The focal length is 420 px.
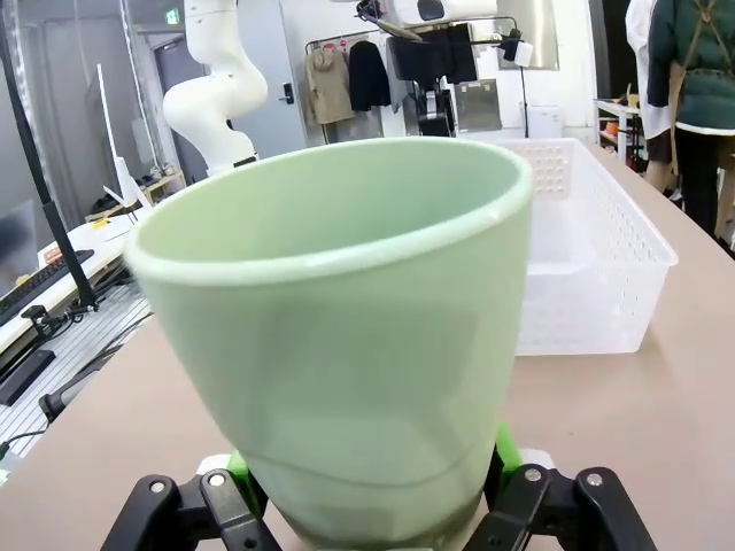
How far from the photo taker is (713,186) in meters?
1.35

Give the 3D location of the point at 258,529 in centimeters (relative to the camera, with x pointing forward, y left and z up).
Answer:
(7.6, 2.3, -5.0)

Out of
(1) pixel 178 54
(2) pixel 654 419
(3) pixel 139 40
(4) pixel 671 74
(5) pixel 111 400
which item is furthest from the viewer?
(1) pixel 178 54

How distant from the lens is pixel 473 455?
8.4 centimetres

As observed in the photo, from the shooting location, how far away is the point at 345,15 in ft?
11.34

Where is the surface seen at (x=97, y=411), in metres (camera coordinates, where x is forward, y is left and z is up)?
(0.271, 0.214, -0.095)

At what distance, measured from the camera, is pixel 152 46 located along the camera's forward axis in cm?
384.8

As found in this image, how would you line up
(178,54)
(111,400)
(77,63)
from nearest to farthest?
(111,400) → (77,63) → (178,54)

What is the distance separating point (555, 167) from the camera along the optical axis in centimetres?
42.5

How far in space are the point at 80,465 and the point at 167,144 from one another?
4217mm

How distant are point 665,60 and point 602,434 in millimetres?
1842

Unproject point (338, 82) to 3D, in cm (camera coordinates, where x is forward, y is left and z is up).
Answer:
(369.9, 29.6, 202.8)

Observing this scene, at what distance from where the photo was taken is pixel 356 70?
3.62 meters

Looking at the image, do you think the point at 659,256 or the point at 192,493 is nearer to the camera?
the point at 192,493

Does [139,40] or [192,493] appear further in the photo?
[139,40]

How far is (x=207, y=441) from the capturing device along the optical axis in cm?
23.6

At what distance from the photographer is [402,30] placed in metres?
0.34

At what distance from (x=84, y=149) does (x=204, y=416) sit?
10.698 ft

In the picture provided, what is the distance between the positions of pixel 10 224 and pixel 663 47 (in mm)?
2348

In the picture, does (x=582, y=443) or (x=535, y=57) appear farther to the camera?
(x=535, y=57)

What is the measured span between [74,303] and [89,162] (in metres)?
2.68

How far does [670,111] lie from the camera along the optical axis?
1423mm

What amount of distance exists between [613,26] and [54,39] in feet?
15.67
